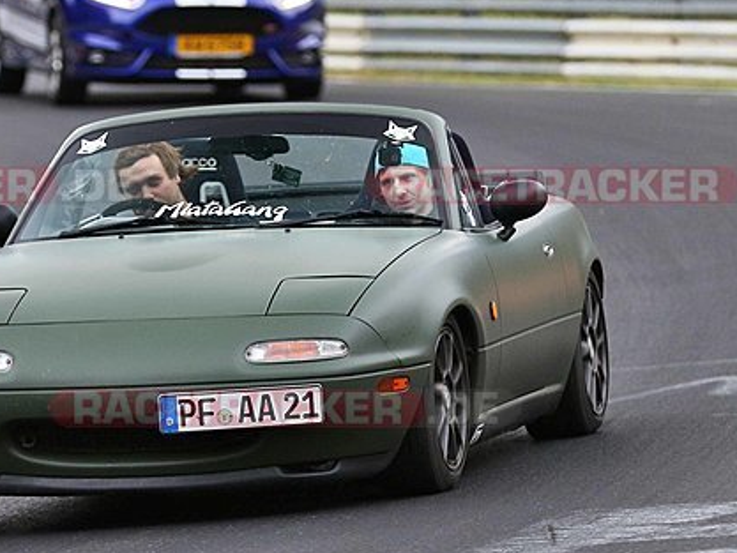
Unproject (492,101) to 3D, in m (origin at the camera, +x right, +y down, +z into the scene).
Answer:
(0.98, -1.38, 45.17)

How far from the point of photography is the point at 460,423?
1757 centimetres

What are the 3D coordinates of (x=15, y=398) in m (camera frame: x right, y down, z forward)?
(-1.02, 0.35, 16.43)

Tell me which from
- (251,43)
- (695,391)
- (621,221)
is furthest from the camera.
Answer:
(251,43)

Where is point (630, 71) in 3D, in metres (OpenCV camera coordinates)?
(2.30, -1.80, 50.28)

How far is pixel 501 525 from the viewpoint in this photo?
15.9 m

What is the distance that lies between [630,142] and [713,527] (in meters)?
23.2

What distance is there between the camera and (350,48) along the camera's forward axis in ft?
175

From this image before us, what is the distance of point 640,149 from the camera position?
37.7 meters

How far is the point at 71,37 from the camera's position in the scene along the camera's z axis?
44299 millimetres

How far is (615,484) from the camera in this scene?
685 inches

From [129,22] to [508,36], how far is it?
28.6 ft

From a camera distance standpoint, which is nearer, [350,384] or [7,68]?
[350,384]

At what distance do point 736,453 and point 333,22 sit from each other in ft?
116

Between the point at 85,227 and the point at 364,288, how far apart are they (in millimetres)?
2066

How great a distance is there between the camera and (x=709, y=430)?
63.9ft

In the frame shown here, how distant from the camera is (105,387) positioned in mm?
16212

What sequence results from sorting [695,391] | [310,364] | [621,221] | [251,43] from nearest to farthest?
[310,364]
[695,391]
[621,221]
[251,43]

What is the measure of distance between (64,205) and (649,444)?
2114 mm

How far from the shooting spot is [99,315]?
54.7ft

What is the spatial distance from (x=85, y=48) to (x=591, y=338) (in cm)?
2365

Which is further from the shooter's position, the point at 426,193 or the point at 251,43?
the point at 251,43

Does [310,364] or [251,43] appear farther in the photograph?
[251,43]
